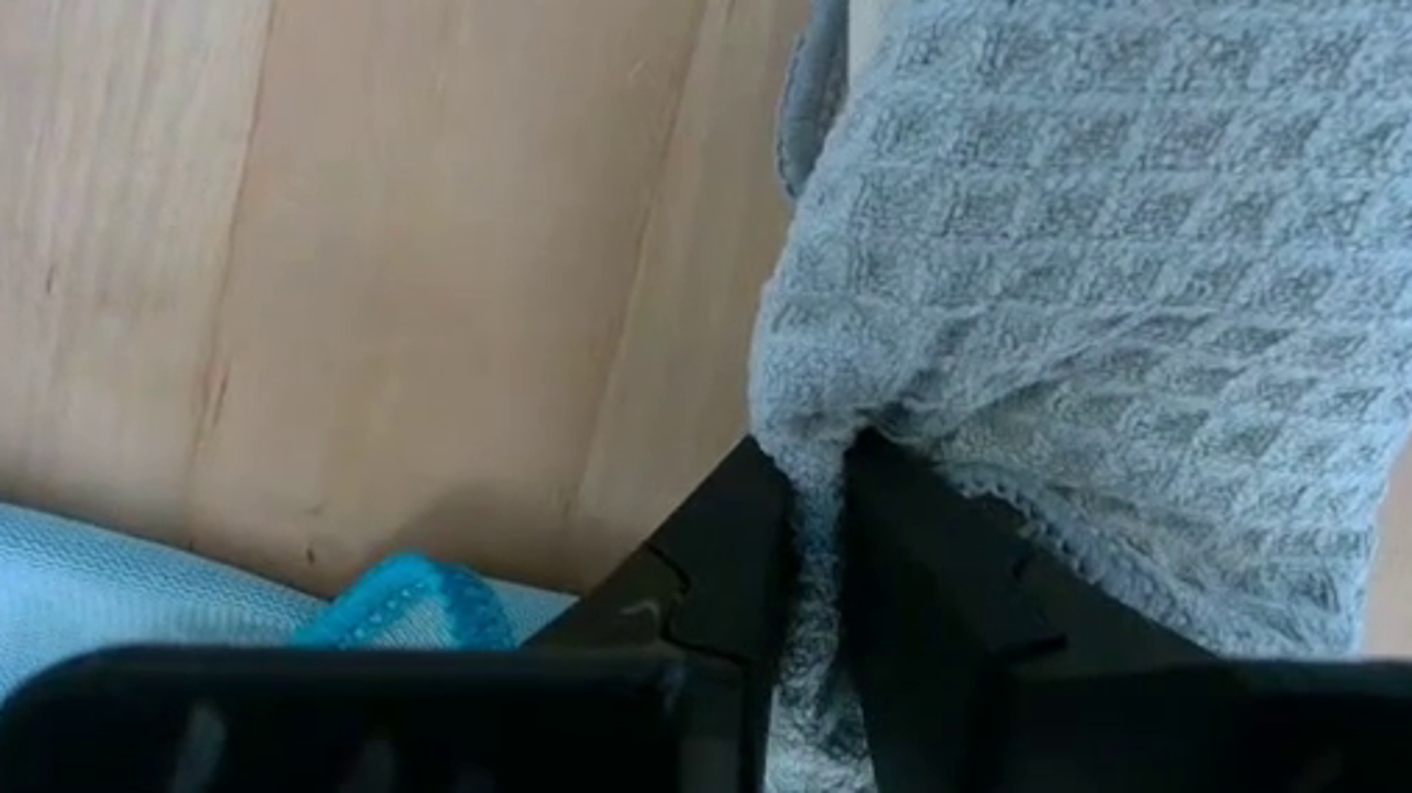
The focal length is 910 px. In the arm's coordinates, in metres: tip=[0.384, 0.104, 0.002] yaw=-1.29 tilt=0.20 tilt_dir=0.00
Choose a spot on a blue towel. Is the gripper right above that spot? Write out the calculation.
Blue towel: pixel (399, 599)
Where the gripper would land: (807, 468)
Offset right in the image ≈ -0.048 m
Offset up in the image ≈ -0.012 m
Image right, in the arm's axes = (cos(yaw), sin(yaw)) = (cos(-1.29), sin(-1.29)) = (0.277, -0.961)
Image up, in the arm's axes = (-sin(yaw), cos(yaw)) = (0.961, 0.277)
Move = offset right · image right + offset up · image up = -0.048 · (0.277, -0.961) + (-0.012) · (0.961, 0.277) = (-0.025, 0.043) m
Target = tip + move = (0.384, 0.104) + (-0.025, 0.043) = (0.359, 0.147) m
Length of the move = √((-0.025)² + 0.043²) = 0.050 m
Lined up (within 0.02 m)? 0.050 ≥ 0.02, so no
